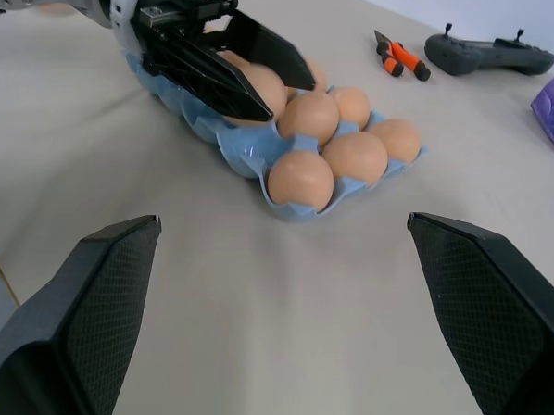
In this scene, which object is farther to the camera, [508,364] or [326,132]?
[326,132]

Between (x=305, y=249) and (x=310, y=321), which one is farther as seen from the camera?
(x=305, y=249)

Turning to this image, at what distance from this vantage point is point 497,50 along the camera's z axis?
1.702 feet

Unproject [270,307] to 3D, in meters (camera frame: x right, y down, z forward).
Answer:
(-0.004, 0.052, 0.192)

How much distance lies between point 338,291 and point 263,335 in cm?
5.2

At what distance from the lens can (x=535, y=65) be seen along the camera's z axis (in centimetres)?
55.9

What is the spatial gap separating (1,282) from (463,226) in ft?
0.658

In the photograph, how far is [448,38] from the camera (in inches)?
20.50

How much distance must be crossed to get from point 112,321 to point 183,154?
211mm

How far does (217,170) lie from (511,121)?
0.363 meters

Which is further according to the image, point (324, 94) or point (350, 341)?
point (324, 94)

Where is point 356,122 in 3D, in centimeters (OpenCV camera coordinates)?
(6.2, -6.6, 28.7)

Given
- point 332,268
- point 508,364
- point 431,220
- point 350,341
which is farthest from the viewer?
point 332,268

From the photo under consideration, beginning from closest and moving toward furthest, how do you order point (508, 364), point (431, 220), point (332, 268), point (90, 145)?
point (508, 364) < point (431, 220) < point (332, 268) < point (90, 145)

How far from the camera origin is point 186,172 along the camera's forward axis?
255mm

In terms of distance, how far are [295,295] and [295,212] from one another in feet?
0.156

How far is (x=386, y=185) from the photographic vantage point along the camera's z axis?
29.4cm

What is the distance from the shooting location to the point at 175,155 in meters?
0.266

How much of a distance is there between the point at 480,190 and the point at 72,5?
338mm

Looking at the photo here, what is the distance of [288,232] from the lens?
23.4 centimetres

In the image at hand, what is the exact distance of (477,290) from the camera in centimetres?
7.3

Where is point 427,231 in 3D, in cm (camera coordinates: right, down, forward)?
(3.9, 0.6, 9.5)

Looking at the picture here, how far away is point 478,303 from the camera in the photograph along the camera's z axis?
0.073 m
